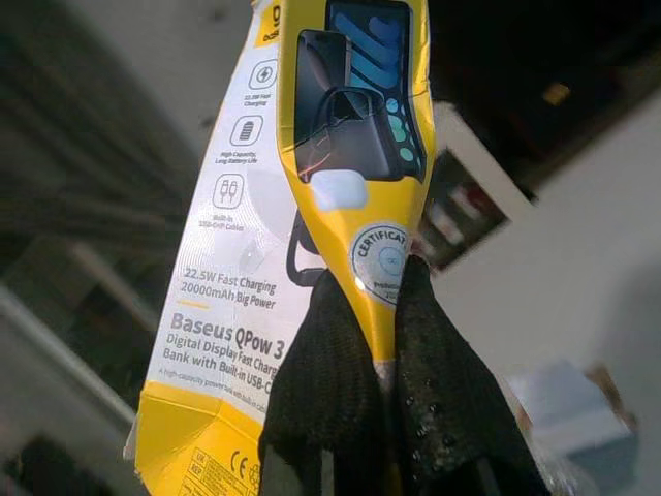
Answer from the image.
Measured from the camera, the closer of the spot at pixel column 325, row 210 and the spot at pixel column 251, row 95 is the spot at pixel column 325, row 210.
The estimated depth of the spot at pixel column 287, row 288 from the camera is 11.8 centimetres.
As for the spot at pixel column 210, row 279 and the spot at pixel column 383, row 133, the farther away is the spot at pixel column 210, row 279.
